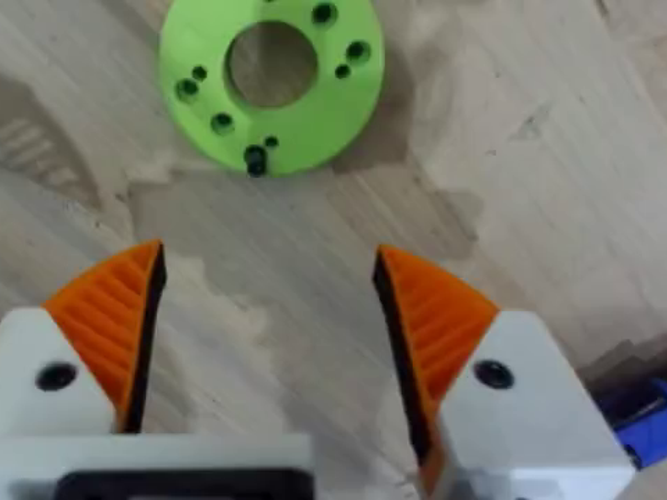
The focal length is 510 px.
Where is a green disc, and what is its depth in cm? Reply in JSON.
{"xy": [267, 140], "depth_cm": 21.8}
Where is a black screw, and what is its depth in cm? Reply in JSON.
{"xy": [493, 372], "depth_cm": 10.2}
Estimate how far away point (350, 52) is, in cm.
20.1
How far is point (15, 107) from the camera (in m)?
0.23
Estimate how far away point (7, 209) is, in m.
0.25
